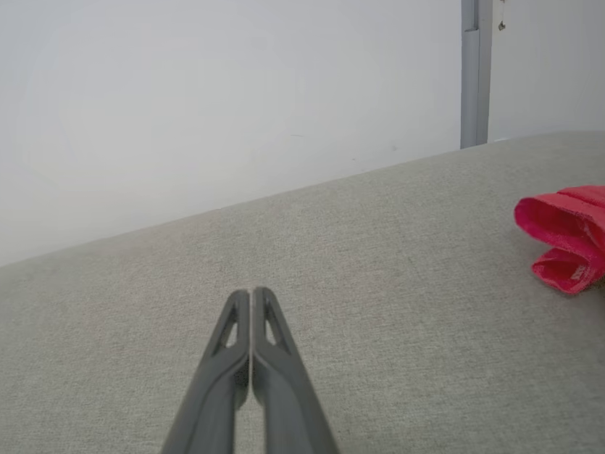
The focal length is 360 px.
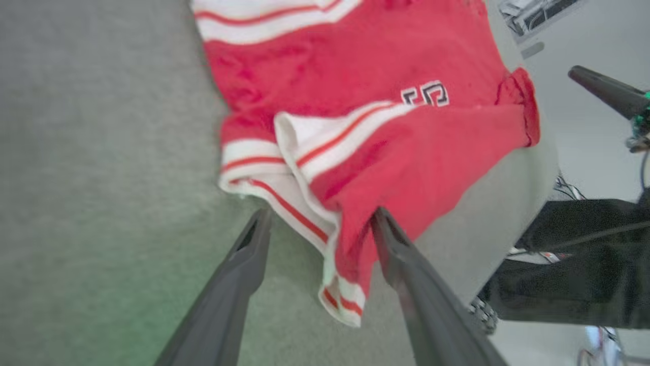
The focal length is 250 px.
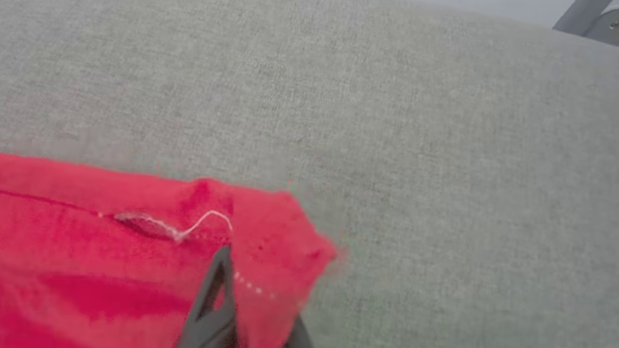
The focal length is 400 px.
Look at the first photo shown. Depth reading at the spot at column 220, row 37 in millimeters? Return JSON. {"answer_mm": 505}
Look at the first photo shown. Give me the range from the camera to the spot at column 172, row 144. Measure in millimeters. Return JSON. {"answer_mm": 569}
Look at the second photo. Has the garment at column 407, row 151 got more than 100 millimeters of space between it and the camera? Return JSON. {"answer": true}
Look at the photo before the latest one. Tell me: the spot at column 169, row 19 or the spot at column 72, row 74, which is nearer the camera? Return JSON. {"answer": "spot at column 72, row 74"}
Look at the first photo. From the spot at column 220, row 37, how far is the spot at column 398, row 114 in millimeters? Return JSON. {"answer_mm": 296}
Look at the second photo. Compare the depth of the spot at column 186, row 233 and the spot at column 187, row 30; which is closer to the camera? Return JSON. {"answer": "spot at column 186, row 233"}
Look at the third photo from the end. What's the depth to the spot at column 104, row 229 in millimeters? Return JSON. {"answer_mm": 615}
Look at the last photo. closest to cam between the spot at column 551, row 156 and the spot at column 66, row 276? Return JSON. {"answer": "spot at column 66, row 276"}
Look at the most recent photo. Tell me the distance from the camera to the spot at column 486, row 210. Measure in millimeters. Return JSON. {"answer_mm": 219}
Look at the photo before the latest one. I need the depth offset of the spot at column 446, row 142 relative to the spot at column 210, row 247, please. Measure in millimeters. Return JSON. {"answer_mm": 71}
